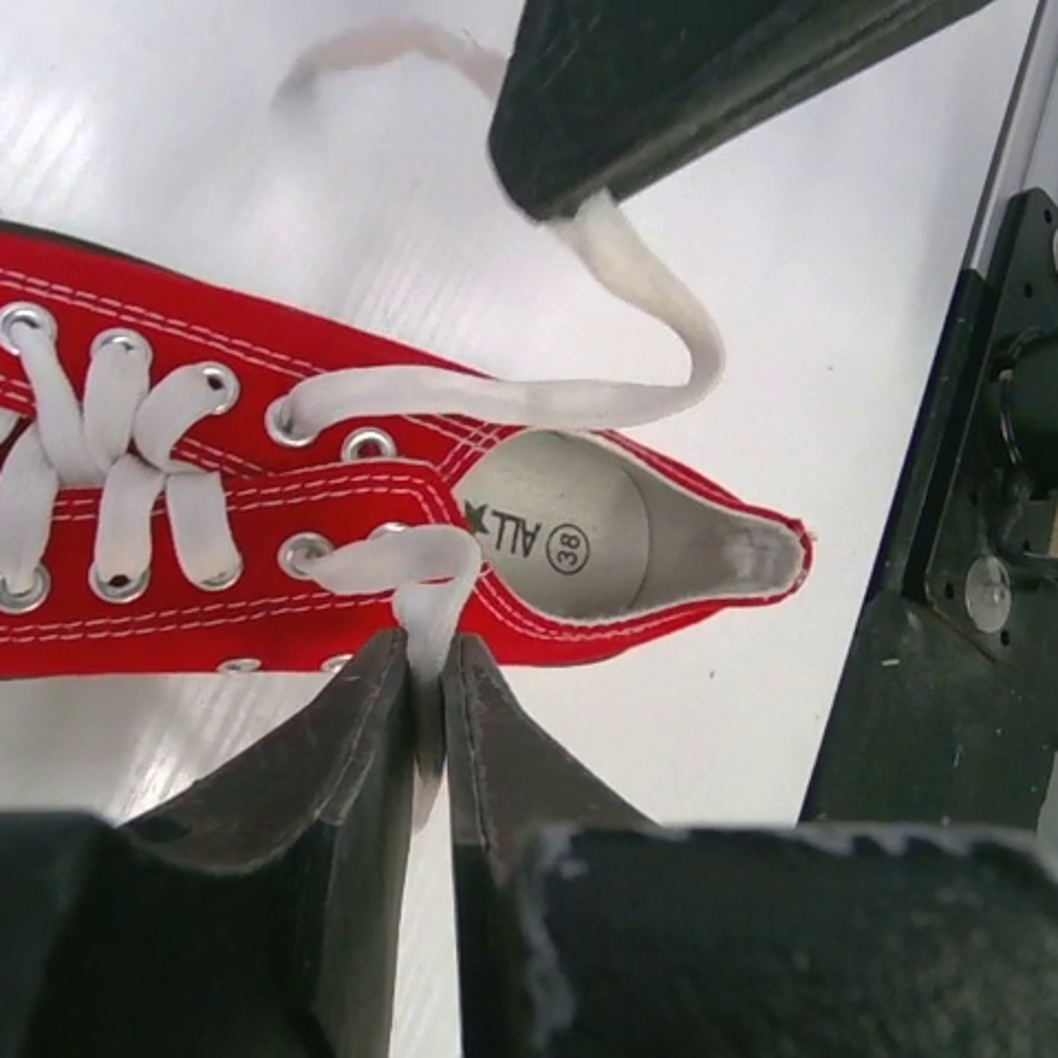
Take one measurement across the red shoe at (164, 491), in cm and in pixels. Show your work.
Actual size ≈ 7.3 cm
Edges: (164, 272), (164, 671)
Size in pixels = 671 - 272 = 399 px
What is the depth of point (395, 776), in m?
0.12
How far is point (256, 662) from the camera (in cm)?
17.5
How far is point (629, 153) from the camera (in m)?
0.12
